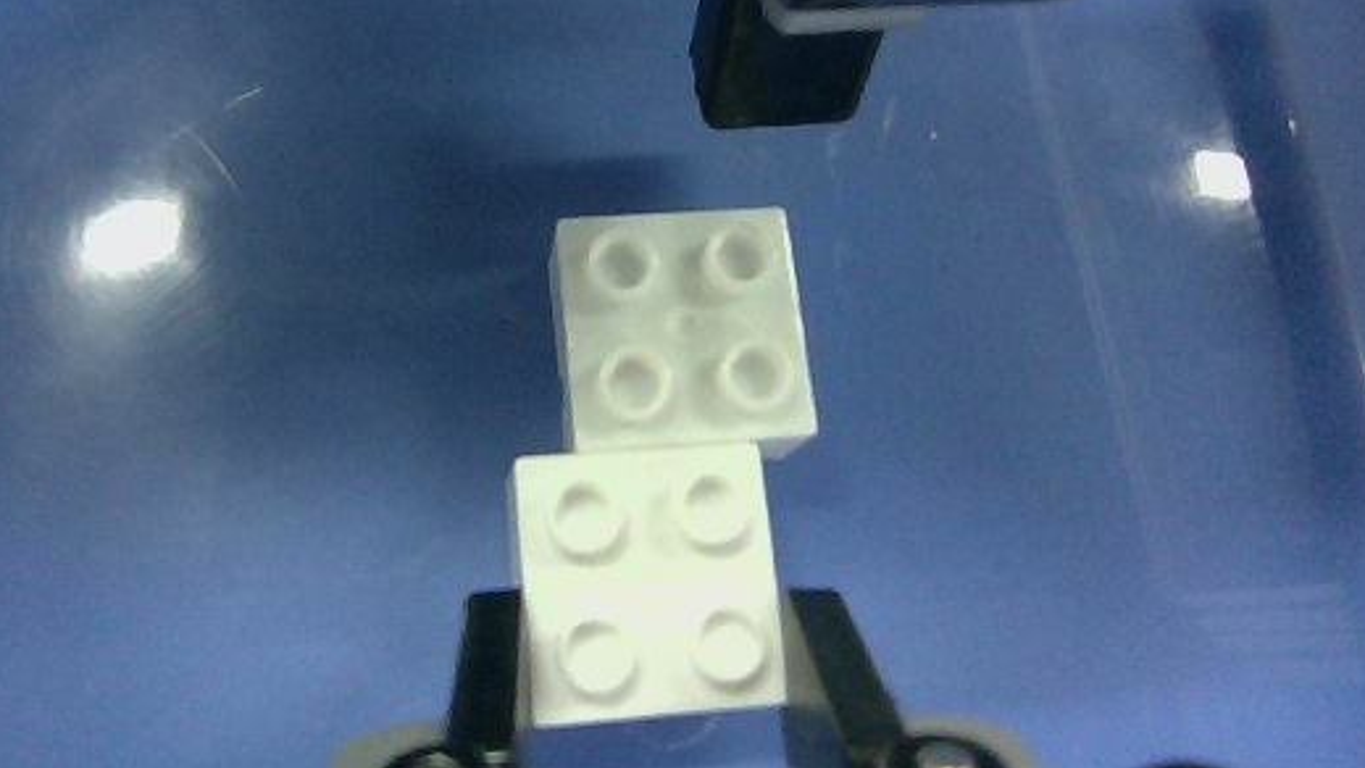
grip width for the block @ x=677, y=316 (centimeters) = 3.2
depth reading for the block @ x=677, y=316 (centimeters) = 16.2
